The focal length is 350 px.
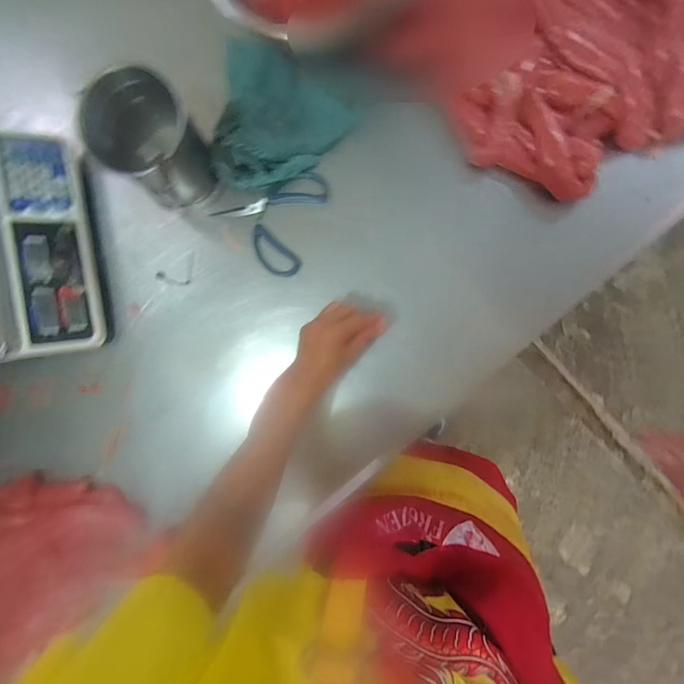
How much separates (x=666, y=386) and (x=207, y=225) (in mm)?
1613

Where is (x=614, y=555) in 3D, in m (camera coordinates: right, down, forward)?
(1.002, 0.783, 1.282)

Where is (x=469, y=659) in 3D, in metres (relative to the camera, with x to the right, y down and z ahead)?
(0.094, 0.234, 0.258)

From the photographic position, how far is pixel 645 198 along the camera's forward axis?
49.2cm

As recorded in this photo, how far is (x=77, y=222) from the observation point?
0.542 meters

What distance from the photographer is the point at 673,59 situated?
0.453 meters

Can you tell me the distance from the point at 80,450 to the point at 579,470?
1.520 meters

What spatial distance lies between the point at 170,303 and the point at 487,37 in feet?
1.994

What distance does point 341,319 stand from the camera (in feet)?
1.399

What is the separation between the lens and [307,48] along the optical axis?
50.8cm

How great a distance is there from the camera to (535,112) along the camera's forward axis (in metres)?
0.471

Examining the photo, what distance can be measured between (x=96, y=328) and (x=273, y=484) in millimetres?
382

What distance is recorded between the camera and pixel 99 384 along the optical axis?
57.3 cm

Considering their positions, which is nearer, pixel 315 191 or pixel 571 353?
pixel 315 191

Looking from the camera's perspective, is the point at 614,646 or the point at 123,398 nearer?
the point at 123,398

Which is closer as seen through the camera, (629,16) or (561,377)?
(629,16)

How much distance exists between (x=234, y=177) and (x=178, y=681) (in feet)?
1.824

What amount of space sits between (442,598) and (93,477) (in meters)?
0.563

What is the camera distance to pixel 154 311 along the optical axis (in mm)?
556

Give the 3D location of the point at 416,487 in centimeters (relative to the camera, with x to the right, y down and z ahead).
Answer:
(11.7, 22.9, 54.8)

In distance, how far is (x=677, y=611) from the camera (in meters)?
1.238
